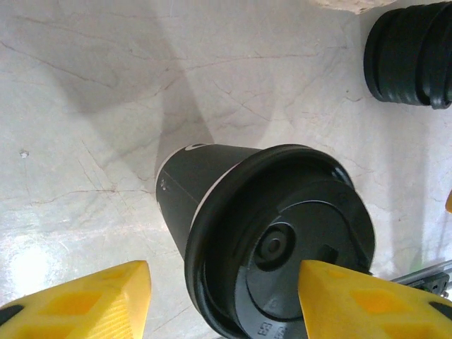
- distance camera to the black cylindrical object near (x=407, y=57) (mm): 237
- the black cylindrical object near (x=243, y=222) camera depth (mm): 94
